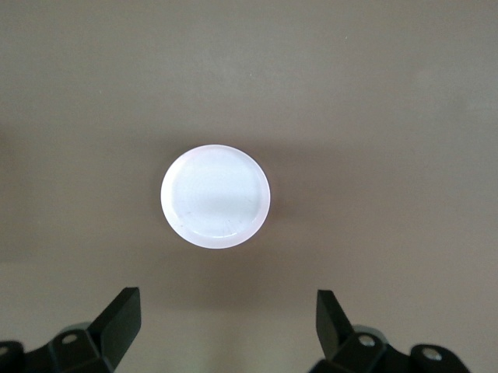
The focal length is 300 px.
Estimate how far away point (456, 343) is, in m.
0.633
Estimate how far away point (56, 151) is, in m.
0.498
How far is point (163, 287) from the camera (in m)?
0.571
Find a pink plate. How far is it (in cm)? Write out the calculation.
Location: (215, 195)
Edges: (160, 196), (270, 196)
Size in the image = 270 - 160 = 110 px
Real size ≈ 18.5 cm
Depth = focal length · real size / size in the image = 300 · 18.5 / 110 = 50.5 cm
